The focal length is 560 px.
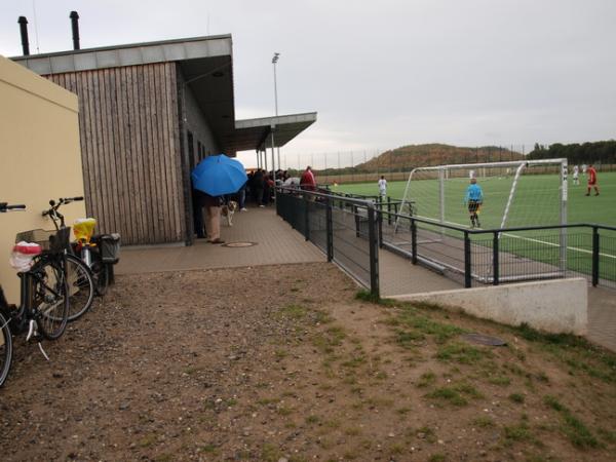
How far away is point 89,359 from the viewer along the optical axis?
15.9ft

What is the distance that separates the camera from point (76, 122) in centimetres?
757

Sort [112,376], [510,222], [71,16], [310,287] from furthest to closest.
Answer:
[510,222] → [71,16] → [310,287] → [112,376]

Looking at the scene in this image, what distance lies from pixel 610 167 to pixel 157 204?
69759 mm

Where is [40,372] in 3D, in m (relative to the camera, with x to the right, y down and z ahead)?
(-2.19, 1.15, 4.57)

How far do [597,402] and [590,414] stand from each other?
1.25ft

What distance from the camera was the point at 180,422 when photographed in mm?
3770

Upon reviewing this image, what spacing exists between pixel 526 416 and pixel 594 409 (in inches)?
37.4

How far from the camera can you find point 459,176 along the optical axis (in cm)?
2417

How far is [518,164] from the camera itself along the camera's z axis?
11.0 m

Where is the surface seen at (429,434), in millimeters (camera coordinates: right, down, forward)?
(788, 1320, 3623)

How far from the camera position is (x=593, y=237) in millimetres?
9148

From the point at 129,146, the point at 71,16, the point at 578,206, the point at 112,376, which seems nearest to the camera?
the point at 112,376

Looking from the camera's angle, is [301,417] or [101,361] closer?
[301,417]

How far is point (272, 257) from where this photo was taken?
31.7ft

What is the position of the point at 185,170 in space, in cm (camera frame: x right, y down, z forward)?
(-251, -123, 1144)

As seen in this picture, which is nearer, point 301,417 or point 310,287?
point 301,417

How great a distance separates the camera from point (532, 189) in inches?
1217

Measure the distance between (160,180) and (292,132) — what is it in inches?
744

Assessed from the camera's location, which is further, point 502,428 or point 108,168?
point 108,168

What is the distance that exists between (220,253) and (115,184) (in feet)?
9.04

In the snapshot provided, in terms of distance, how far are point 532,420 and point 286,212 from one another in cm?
1273

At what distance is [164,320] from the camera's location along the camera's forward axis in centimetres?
597
